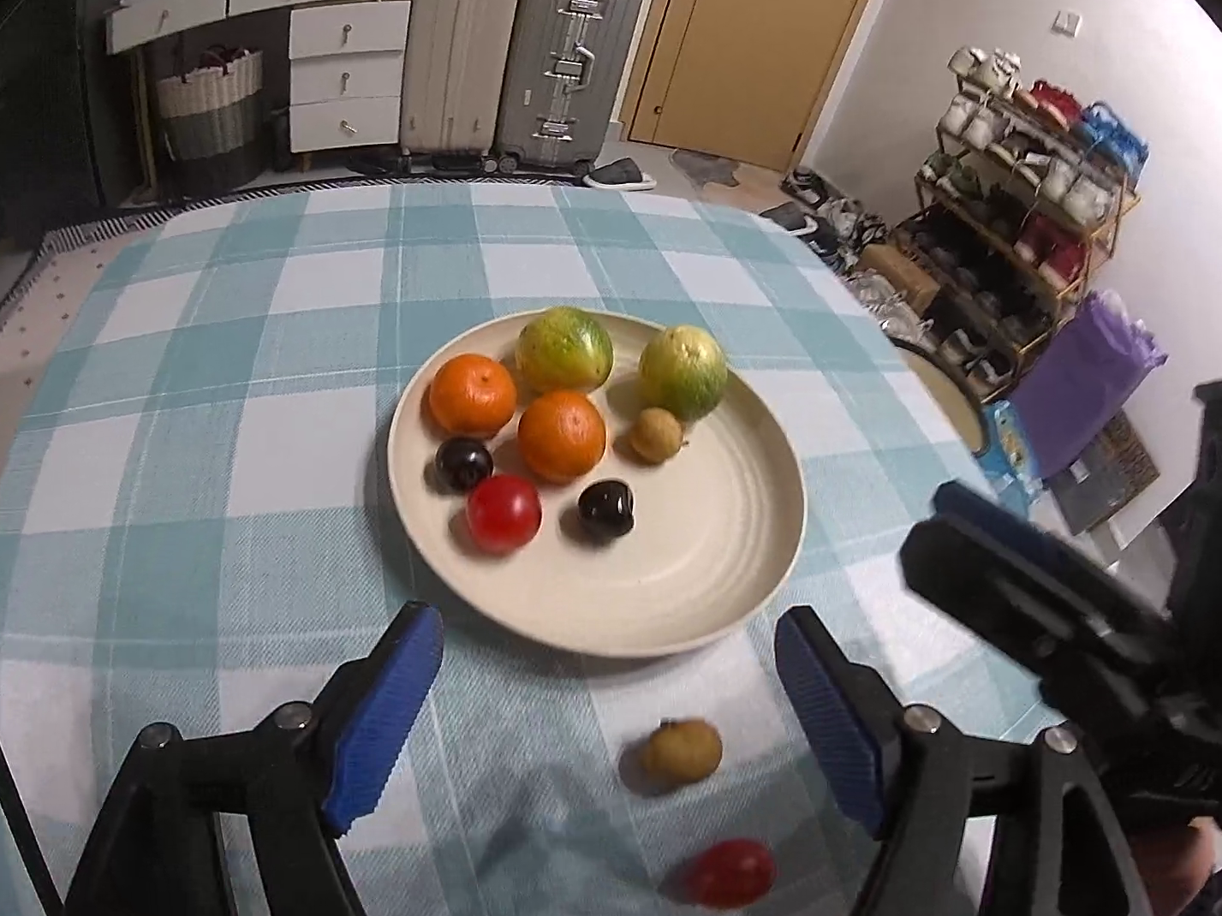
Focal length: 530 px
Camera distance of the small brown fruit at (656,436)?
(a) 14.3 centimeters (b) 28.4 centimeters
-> b
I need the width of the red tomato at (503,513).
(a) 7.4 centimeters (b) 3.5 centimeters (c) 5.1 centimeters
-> b
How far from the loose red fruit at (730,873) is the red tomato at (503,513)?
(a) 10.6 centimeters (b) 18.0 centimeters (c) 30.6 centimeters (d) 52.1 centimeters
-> b
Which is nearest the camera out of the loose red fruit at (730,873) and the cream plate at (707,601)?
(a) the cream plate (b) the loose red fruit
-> b
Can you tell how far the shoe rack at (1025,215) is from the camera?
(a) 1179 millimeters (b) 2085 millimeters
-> a
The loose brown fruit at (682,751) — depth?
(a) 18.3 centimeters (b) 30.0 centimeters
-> a
